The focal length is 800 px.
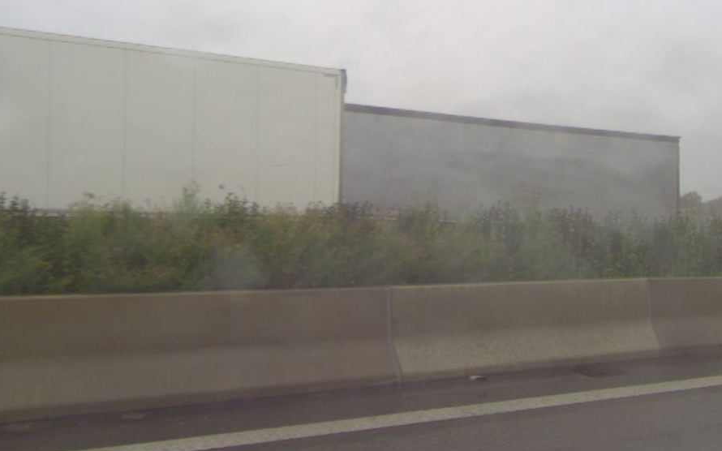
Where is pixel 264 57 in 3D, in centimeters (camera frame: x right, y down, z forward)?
(-177, -299, 1475)

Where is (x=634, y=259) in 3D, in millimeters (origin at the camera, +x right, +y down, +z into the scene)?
(3341, 401, 9741)

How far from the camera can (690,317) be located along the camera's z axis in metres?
9.38

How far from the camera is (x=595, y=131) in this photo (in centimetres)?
2488

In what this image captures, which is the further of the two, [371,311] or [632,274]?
[632,274]

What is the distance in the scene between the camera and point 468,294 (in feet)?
25.6

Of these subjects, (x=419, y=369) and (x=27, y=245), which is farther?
(x=419, y=369)

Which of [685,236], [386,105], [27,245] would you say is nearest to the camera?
[27,245]

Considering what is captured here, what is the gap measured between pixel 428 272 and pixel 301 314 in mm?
1552

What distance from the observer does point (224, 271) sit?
6.84 m

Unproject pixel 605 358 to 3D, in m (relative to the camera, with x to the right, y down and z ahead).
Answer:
(2.65, 1.39, 8.67)

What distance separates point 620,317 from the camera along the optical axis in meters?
8.82

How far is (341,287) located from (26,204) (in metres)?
7.76

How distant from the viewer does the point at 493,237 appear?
8771 mm

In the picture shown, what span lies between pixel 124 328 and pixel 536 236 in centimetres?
471

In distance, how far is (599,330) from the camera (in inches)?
340

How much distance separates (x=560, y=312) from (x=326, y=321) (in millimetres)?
2848

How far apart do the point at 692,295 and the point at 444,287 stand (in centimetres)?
357

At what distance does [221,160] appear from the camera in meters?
14.3

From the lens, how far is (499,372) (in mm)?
7994

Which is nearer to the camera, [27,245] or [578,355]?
[27,245]

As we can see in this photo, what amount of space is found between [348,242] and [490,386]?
76.3 inches

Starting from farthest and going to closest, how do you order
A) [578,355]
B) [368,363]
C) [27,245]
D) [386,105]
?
1. [386,105]
2. [578,355]
3. [368,363]
4. [27,245]
